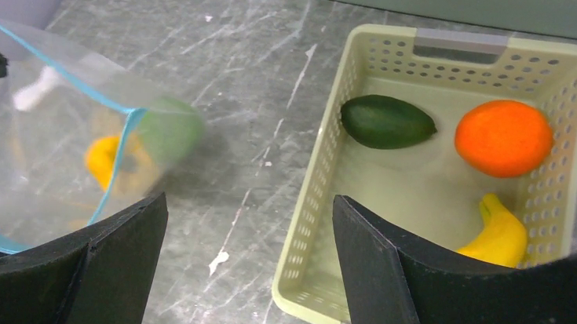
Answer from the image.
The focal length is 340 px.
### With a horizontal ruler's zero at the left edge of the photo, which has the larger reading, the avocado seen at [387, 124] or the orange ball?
The orange ball

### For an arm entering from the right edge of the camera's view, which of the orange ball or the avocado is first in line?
The orange ball

